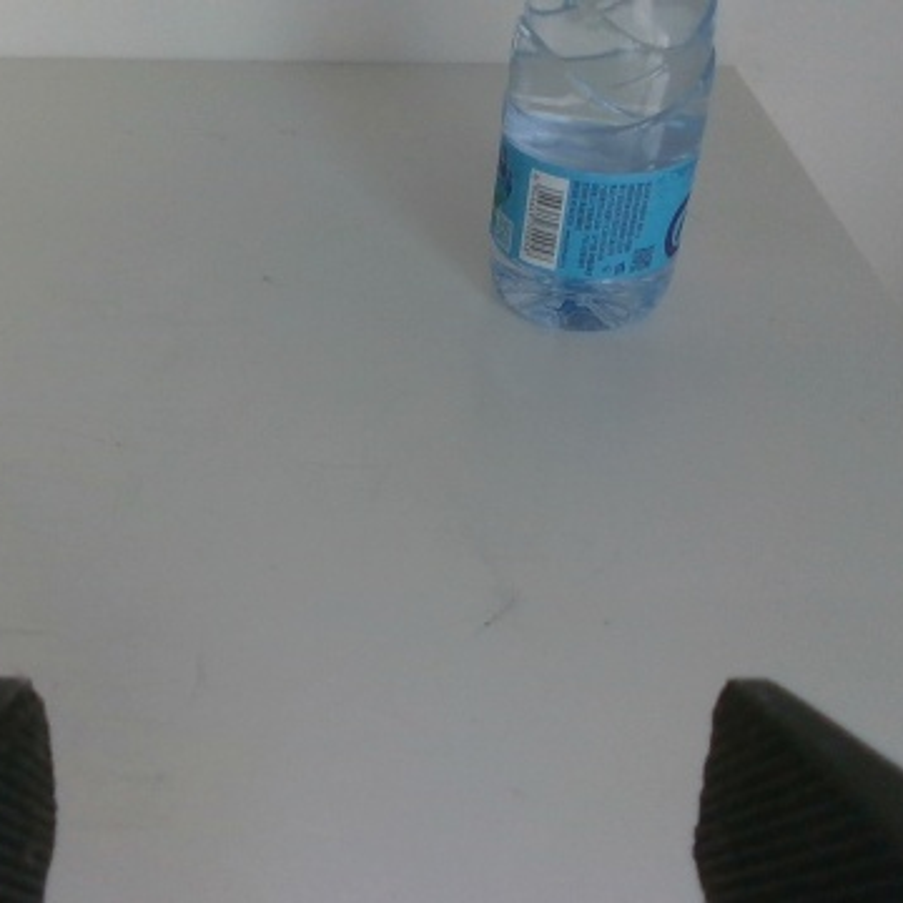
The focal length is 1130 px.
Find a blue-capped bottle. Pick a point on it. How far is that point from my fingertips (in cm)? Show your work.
Where the fingertips would meet: at (386, 751), depth ≈ 11.9 cm
Blue-capped bottle: at (610, 71), depth ≈ 34.2 cm
Ahead = object depth - fingertip depth = 34.2 - 11.9 = 22.3 cm
Right of the fingertips ≈ 8.0 cm
Down from the fingertips ≈ -14.5 cm
Total distance = sqrt(ahead^2 + right^2 + down^2) = sqrt(22.3^2 + 8.0^2 + (-14.5)^2) = 27.8 cm
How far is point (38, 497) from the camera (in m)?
0.330
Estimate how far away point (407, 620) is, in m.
0.294
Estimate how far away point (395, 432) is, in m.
0.355
